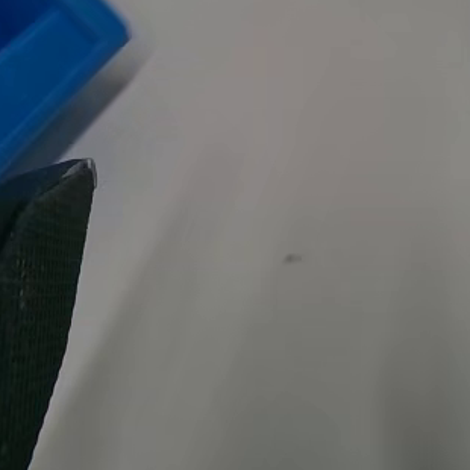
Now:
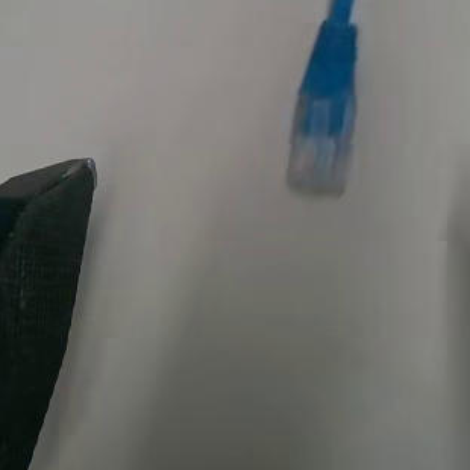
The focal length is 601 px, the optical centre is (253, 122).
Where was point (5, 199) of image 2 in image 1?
on the gripper
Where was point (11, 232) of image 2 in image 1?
on the gripper
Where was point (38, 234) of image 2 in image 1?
on the gripper
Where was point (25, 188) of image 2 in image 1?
on the gripper
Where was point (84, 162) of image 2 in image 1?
on the gripper
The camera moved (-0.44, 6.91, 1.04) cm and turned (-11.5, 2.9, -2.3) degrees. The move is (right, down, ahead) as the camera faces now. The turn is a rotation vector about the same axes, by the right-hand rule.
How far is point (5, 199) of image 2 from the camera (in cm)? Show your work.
Match in image 1: it moves with the camera, so can't triangulate
Depth by eye ≈ 7.6 cm
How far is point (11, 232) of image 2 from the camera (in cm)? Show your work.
Match in image 1: it moves with the camera, so can't triangulate
Depth by eye ≈ 7.0 cm
